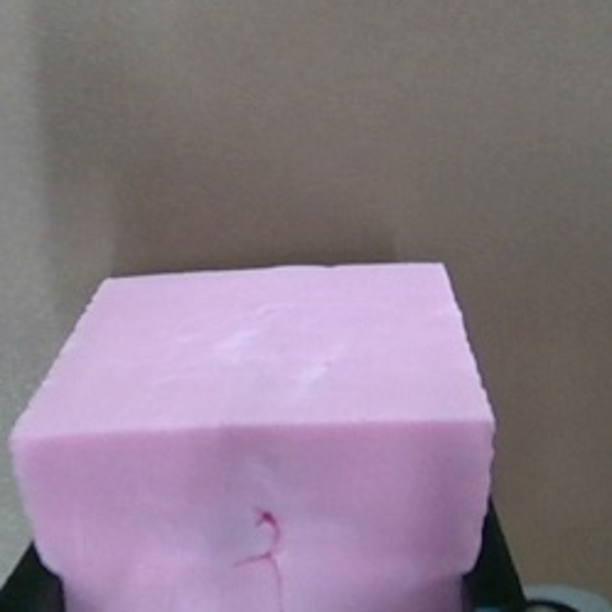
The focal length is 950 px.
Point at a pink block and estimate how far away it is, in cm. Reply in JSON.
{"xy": [251, 451], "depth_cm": 11.5}
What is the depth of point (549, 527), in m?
0.196
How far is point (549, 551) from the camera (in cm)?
19.6
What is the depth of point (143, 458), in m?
0.115
